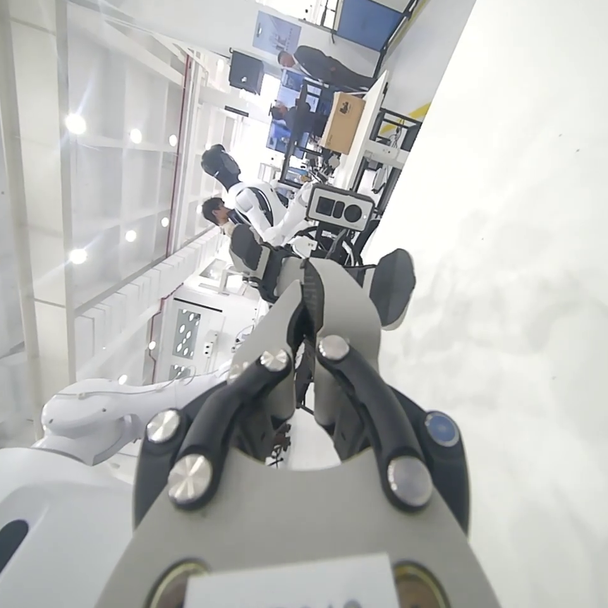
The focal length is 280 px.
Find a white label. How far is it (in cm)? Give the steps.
Position in the image: (349, 595)
Edges: (186, 593), (395, 593)
Apparent size = 395 - 186 = 209 px
Real size ≈ 3.2 cm
Distance = focal length * real size / apparent size = 280 * 3.2 / 209 = 4.3 cm
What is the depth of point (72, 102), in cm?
330.7
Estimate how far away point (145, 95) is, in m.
4.139
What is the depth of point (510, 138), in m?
0.261
